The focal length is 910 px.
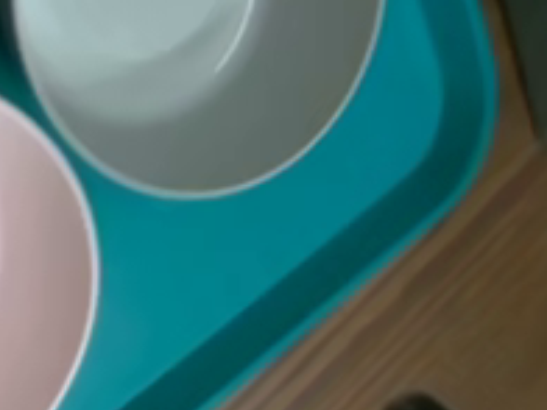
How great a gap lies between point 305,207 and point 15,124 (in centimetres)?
14.3

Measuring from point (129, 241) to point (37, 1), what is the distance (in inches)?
3.51

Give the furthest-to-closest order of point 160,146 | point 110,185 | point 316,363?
point 316,363, point 110,185, point 160,146

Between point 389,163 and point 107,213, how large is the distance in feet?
0.404

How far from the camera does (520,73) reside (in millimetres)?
404

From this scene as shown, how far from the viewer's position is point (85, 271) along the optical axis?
241mm

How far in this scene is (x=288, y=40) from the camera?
0.291m

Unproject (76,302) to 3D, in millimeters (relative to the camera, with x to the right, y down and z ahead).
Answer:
(-54, 26, 247)

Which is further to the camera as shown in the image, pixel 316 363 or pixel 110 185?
pixel 316 363

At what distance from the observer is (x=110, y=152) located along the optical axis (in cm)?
25.1

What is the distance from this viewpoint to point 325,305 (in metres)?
0.342

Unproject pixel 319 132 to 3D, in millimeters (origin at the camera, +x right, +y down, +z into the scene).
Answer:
(13, -22, 274)

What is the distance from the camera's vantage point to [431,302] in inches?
15.88

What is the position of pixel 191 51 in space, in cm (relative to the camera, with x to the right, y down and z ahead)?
(-2.7, -5.0, 29.0)

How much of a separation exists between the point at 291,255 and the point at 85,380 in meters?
0.090

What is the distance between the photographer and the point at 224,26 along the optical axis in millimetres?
294

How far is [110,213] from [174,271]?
35 mm

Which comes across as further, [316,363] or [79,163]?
[316,363]

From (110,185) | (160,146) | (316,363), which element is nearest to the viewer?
(160,146)

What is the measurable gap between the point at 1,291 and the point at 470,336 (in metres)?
0.233

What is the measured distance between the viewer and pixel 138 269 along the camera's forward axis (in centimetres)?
30.7

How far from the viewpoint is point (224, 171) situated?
0.883ft
